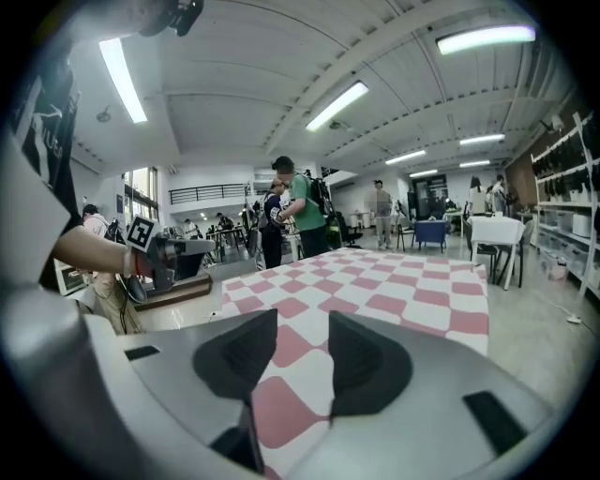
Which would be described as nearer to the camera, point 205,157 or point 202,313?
point 202,313

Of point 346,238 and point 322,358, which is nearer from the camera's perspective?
point 322,358

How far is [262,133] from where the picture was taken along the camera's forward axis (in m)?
2.524

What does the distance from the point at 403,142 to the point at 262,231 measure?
4.500 metres

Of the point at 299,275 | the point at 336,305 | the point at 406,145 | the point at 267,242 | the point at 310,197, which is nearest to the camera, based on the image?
the point at 336,305

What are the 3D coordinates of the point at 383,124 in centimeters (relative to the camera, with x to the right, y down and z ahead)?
(185.8, -260.8, 237.9)

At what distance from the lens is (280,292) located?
0.408m

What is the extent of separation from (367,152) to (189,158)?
4.836 meters

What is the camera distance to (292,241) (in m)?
2.090

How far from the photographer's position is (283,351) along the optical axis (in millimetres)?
200

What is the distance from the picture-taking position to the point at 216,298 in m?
2.013

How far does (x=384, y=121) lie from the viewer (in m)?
2.279

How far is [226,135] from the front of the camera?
2294 mm

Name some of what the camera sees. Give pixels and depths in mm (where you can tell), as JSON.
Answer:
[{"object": "tablecloth", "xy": [395, 291], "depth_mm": 321}, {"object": "white table", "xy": [497, 231]}, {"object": "green shirt", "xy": [305, 220], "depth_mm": 1383}]

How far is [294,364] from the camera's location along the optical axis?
172 millimetres

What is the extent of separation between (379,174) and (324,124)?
3739mm

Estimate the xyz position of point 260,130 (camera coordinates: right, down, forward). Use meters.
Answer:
(-0.849, -2.233, 2.407)

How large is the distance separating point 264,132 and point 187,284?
3.500m
